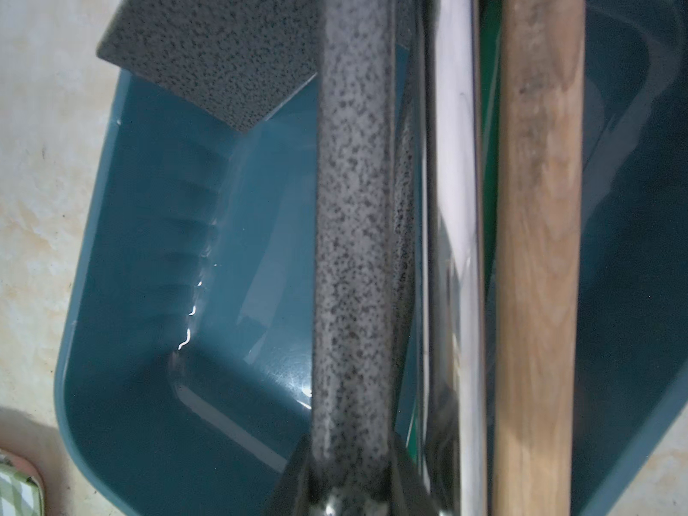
the point at column 524, row 271 or the point at column 178, row 145 farther away: The point at column 178, row 145
the point at column 173, row 169 compared to the point at column 265, row 452, nearer: The point at column 173, row 169
the point at column 287, row 84 or the point at column 172, row 263 in front: The point at column 287, row 84
distance from camera to the point at column 239, row 206: 8 inches
